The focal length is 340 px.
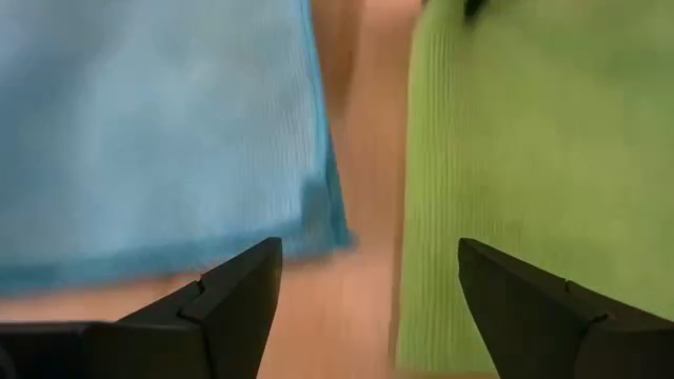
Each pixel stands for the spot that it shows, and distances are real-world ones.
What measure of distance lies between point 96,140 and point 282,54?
0.09 m

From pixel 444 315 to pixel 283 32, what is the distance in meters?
0.15

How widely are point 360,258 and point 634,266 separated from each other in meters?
0.12

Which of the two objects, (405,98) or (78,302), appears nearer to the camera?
(78,302)

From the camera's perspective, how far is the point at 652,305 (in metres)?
0.14

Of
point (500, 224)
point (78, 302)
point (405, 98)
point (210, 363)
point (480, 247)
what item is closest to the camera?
point (210, 363)

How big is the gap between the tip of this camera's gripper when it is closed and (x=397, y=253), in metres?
0.04

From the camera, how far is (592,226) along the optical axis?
15.3 centimetres

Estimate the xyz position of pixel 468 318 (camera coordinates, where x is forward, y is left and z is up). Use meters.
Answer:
(0.135, -0.051, -0.050)

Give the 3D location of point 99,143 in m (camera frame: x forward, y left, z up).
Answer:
(0.139, 0.099, 0.020)

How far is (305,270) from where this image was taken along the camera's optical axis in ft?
0.45

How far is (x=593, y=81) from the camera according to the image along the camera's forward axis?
18.2 cm

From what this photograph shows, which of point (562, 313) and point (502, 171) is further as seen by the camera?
point (502, 171)

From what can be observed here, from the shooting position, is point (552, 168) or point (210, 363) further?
point (552, 168)

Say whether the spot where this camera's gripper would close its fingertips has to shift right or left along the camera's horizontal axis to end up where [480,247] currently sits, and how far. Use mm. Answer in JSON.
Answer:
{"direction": "right", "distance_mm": 30}

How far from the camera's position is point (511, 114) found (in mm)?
173

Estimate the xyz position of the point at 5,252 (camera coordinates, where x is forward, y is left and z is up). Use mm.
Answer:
(120, 118, -21)

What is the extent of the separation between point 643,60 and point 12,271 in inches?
12.16

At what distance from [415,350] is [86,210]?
0.14 metres

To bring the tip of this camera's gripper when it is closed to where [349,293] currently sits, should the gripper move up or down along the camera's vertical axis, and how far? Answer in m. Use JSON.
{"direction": "down", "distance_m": 0.021}

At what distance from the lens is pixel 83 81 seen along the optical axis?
0.15 m

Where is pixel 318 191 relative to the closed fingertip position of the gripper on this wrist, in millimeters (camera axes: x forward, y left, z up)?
(25, 19, 20)

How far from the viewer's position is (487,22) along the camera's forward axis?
0.615ft

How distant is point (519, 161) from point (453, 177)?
36mm

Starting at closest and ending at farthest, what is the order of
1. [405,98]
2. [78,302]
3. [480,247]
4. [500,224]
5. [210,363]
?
[210,363], [480,247], [78,302], [500,224], [405,98]

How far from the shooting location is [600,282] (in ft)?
0.47

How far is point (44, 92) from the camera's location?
142 mm
